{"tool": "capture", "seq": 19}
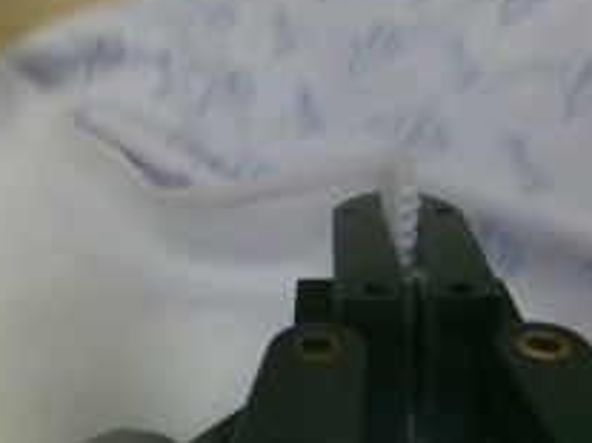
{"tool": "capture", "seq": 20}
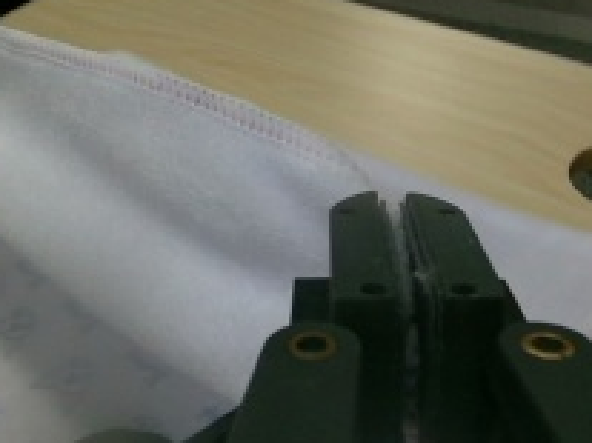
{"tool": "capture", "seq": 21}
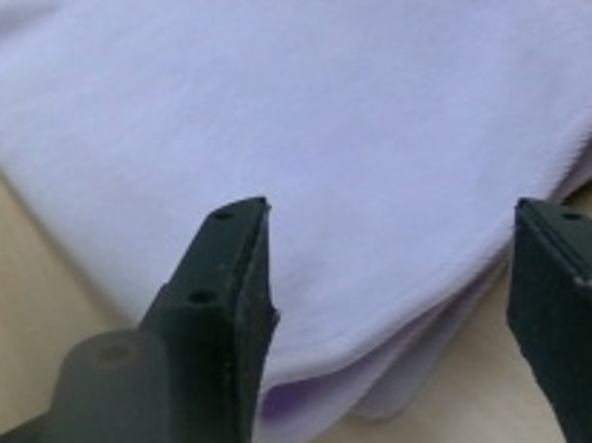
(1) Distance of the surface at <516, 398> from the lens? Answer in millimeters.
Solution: About 167 mm.
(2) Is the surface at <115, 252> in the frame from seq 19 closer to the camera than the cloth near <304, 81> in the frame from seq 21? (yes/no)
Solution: Yes.
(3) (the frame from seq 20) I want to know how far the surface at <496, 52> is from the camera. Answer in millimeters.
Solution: About 407 mm.
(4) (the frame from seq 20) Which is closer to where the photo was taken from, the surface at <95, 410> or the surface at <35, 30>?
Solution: The surface at <95, 410>.
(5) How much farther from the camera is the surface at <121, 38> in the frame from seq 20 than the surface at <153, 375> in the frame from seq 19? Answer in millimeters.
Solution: 335 mm.
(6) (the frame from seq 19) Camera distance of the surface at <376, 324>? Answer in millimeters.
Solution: About 81 mm.
